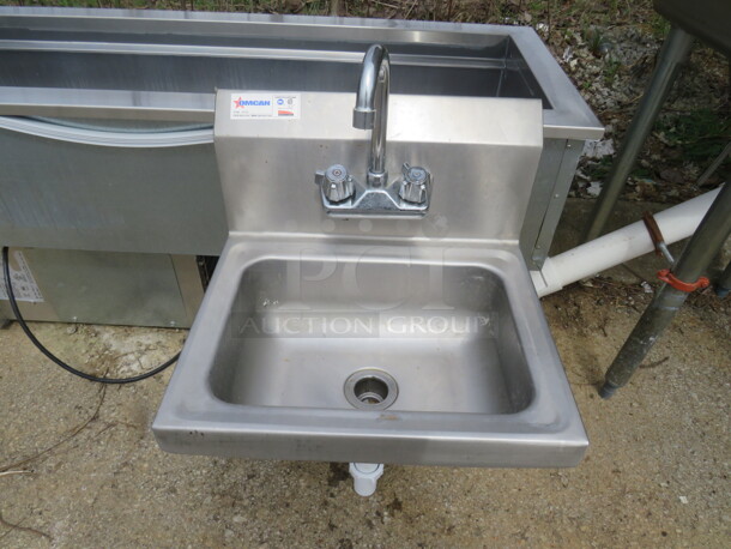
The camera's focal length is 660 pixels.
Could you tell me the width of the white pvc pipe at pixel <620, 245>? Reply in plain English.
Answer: 1.9 in
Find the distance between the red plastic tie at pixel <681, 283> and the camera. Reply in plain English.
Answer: Around 35.7 in.
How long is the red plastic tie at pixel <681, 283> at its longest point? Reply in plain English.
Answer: It's about 2.8 in long.
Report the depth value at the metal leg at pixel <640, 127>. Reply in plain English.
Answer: That's 41.2 in.
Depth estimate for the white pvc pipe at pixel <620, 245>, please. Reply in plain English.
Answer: The depth is 40.8 in.
